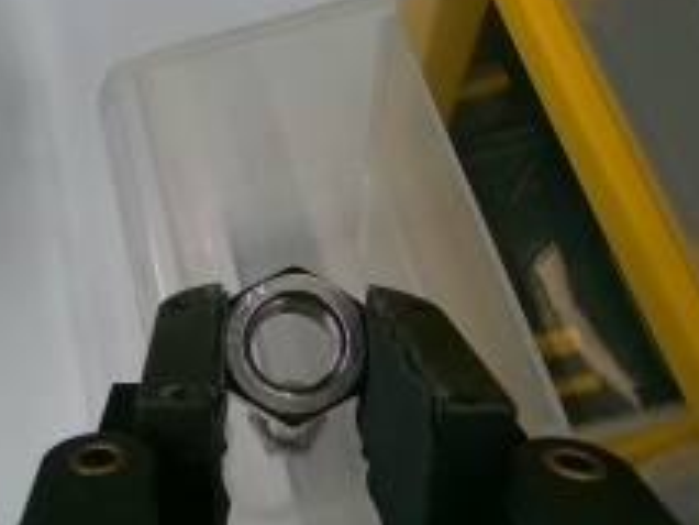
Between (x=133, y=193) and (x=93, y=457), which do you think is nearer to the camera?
(x=93, y=457)

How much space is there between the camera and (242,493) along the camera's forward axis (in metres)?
0.236

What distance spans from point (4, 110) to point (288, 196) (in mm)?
131

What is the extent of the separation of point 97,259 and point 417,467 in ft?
0.705

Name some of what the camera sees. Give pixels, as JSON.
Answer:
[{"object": "steel hex nut", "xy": [291, 341]}, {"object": "clear drawer", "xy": [301, 143]}]

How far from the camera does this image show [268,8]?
0.324 m

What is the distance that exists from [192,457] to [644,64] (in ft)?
0.424

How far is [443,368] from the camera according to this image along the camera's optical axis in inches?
3.40

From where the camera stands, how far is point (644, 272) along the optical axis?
152mm

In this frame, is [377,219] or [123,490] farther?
[377,219]

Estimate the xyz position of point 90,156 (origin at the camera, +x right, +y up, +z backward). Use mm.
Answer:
(-108, 44, -287)

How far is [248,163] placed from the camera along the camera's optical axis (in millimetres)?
235

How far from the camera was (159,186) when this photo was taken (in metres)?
0.168

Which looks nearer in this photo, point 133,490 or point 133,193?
point 133,490

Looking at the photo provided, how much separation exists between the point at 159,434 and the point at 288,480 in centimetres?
17.3

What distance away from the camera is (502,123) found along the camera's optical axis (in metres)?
0.274

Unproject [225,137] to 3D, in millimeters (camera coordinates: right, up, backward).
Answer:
(-39, 39, -221)

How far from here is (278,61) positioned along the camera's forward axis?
0.202 m
